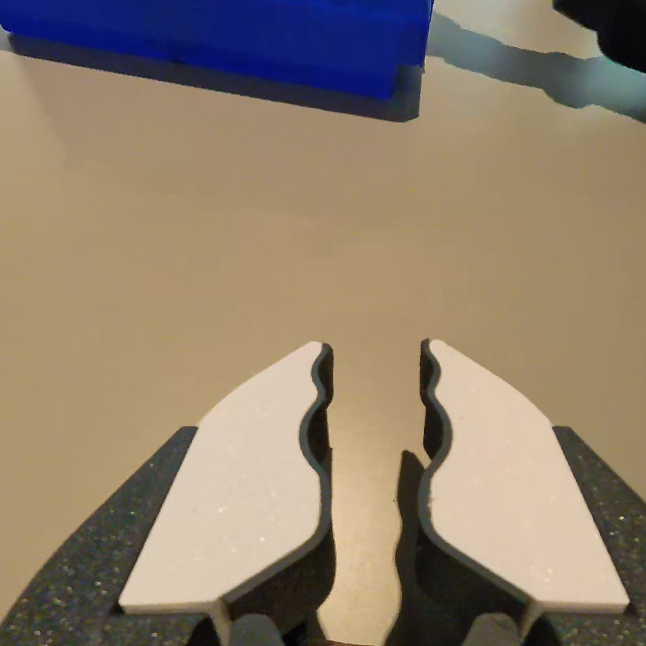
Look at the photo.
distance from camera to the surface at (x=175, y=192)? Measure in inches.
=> 10.8 in, roughly.
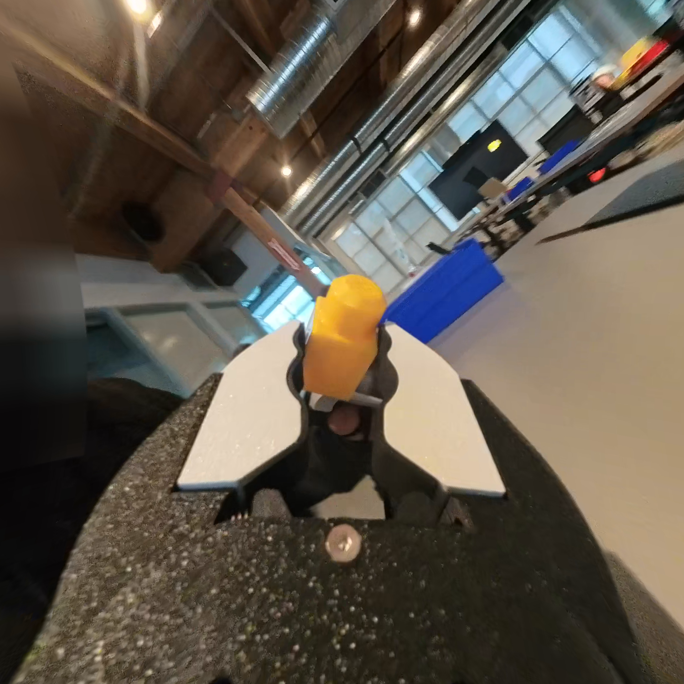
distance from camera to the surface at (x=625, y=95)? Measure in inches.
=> 145.7 in, roughly.
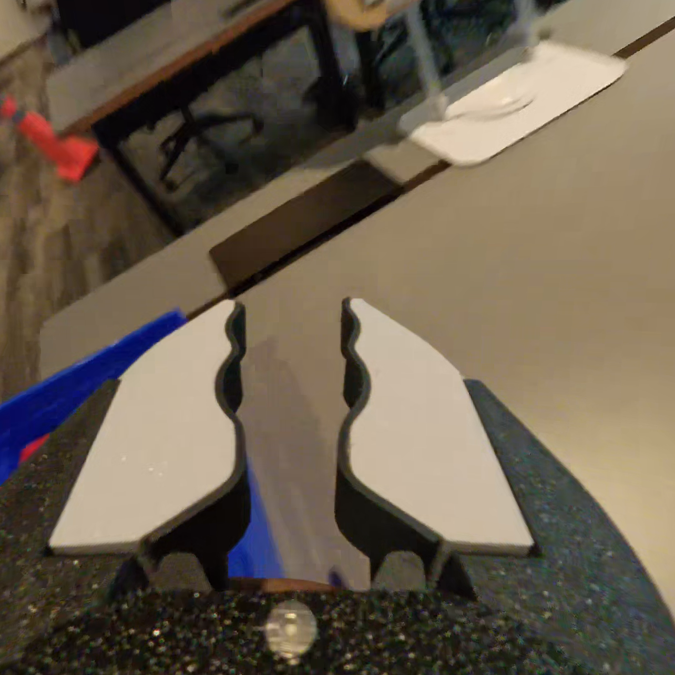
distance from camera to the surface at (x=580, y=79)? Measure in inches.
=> 21.5 in, roughly.
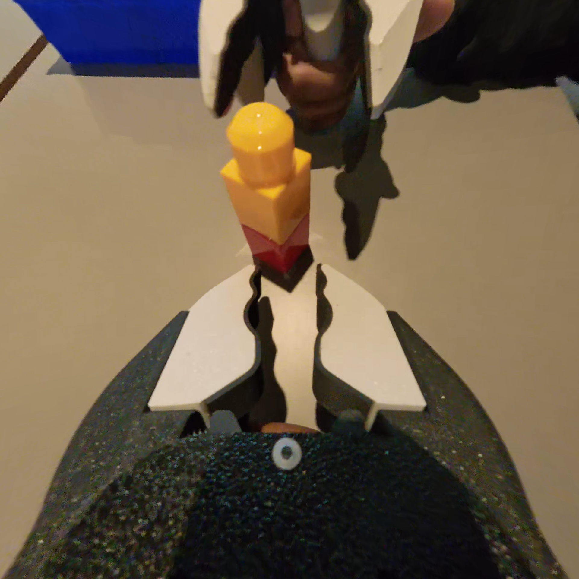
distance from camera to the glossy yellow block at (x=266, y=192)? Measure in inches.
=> 4.3 in, roughly.
